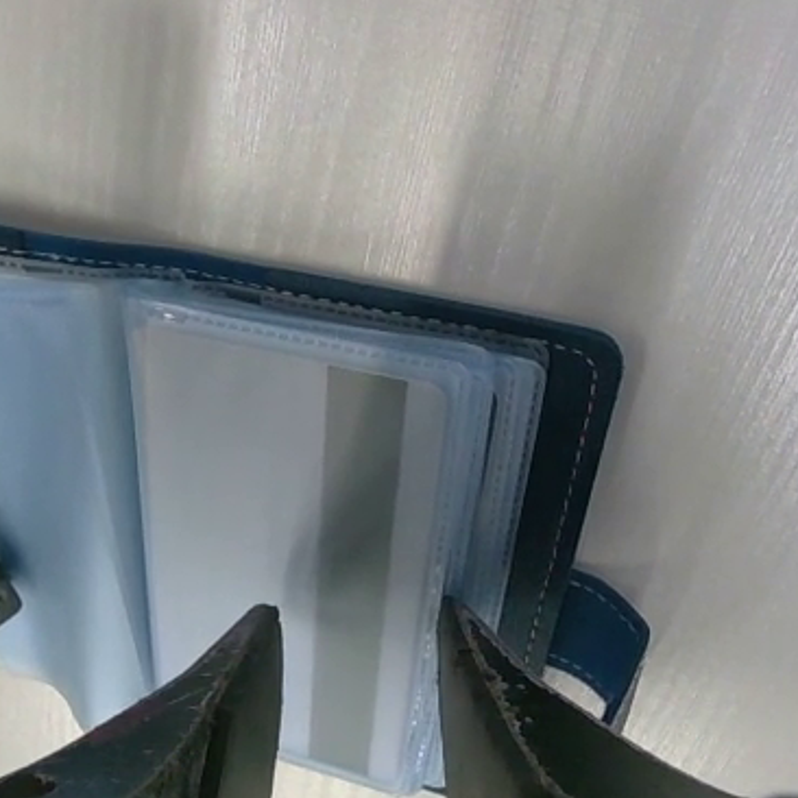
Measure how far the card holder at (520, 387) is from the gripper's fingertips. (in centimetres) Round it. Spell it out.

five centimetres

